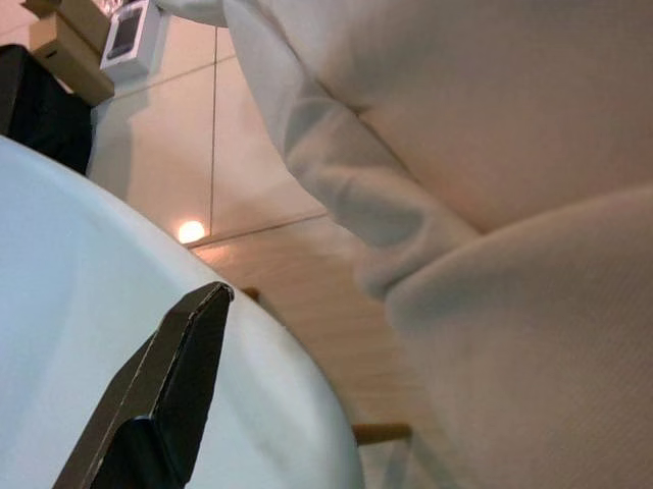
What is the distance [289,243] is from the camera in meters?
0.854

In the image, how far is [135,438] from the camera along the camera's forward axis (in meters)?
0.071

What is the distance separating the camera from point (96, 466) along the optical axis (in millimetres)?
65

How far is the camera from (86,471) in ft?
0.213

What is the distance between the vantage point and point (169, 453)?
7.4 centimetres

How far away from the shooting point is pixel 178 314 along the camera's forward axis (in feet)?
0.304

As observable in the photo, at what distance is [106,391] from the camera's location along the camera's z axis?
0.077m

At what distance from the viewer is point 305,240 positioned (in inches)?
33.36

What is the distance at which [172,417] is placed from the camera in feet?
0.249
